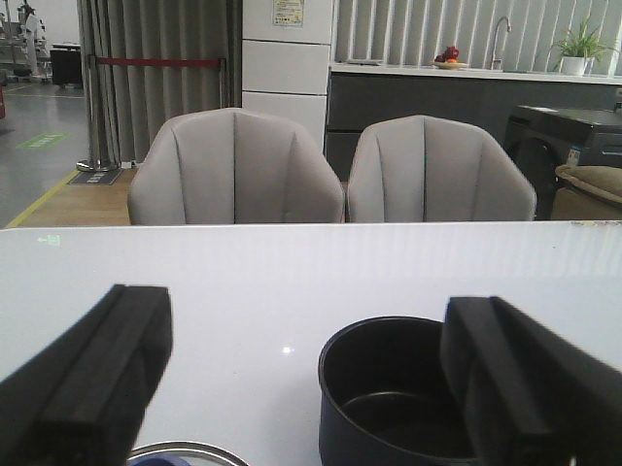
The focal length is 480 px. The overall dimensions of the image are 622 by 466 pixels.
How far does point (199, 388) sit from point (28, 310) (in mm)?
273

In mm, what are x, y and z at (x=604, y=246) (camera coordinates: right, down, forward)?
(551, 66, 906)

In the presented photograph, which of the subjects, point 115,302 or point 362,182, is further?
point 362,182

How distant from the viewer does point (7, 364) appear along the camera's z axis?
49.9 cm

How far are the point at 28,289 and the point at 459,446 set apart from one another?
1.843 ft

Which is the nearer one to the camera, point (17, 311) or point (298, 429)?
point (298, 429)

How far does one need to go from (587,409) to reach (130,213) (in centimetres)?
104.1

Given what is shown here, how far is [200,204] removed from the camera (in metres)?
1.141

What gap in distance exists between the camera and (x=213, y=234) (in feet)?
2.811

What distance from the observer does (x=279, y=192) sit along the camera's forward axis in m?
1.172

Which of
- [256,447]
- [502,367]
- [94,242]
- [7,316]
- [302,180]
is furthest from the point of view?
[302,180]

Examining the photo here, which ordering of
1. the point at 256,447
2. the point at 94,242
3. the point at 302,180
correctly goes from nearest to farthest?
1. the point at 256,447
2. the point at 94,242
3. the point at 302,180

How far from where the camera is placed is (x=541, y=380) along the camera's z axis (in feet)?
0.265

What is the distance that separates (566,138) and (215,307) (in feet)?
6.166

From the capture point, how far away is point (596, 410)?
7.0 centimetres

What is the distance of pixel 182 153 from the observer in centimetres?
111.1

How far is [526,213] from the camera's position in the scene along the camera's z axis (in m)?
1.173

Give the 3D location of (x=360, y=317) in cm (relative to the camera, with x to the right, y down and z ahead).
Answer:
(6.3, 14.0, 62.4)

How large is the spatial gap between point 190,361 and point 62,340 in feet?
1.522

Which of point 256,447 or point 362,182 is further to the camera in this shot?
point 362,182

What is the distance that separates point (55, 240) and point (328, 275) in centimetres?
44.7

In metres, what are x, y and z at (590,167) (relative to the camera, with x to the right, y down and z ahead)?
(1.056, -0.167, 1.823)

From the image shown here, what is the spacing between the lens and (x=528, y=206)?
1.172m
